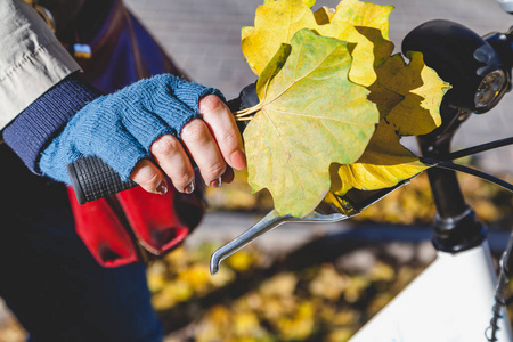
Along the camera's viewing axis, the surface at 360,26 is 16.9 inches out.
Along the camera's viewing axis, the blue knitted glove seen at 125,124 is 18.0 inches out.
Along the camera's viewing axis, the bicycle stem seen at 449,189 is 23.1 inches out.
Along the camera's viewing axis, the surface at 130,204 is 25.6 inches out.
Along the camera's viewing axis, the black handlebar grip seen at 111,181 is 18.4 inches out.
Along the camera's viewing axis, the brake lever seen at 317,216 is 18.3 inches out.
